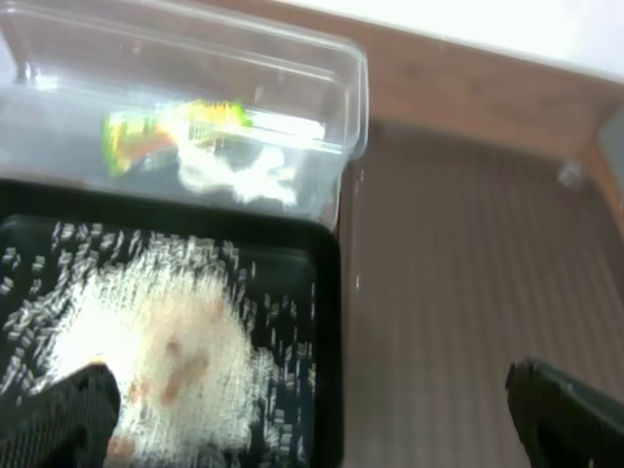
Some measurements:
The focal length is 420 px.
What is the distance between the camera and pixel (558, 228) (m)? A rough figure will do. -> The depth is 0.44 meters.
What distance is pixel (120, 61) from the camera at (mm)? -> Approximately 397 millimeters.
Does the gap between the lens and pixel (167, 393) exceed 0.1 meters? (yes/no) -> yes
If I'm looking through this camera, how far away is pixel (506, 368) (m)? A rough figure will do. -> It's about 0.34 meters away.
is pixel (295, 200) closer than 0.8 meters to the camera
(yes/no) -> yes
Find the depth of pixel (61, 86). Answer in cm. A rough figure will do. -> It's roughly 41 centimeters from the lens.
